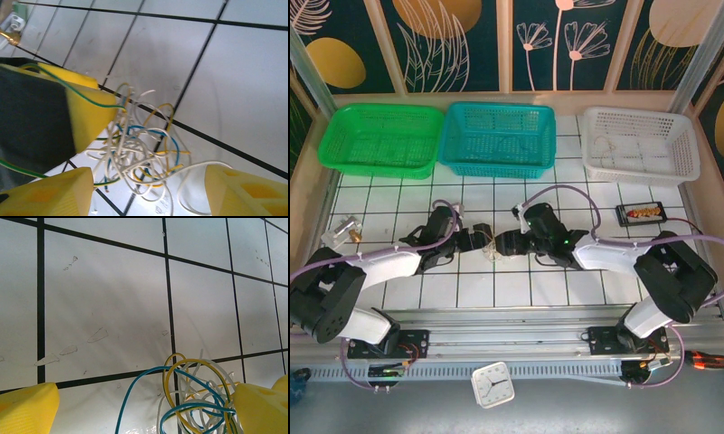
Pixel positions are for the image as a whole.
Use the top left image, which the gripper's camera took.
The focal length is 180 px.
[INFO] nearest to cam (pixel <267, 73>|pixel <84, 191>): Pixel <84, 191>.
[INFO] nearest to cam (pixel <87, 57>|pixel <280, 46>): Pixel <280, 46>.
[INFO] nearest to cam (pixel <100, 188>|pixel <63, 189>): Pixel <63, 189>.
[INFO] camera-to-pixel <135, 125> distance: 166 millimeters.
